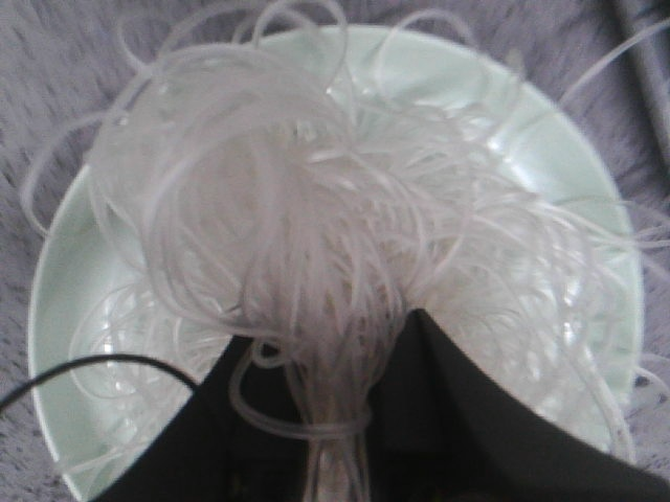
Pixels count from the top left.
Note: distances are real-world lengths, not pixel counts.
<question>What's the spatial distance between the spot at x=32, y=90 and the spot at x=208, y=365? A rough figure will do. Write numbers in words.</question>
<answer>ten centimetres</answer>
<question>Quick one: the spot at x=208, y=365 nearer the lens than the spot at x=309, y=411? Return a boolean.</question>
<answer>false</answer>
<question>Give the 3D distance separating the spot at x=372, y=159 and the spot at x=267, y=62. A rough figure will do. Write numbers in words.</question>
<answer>four centimetres</answer>
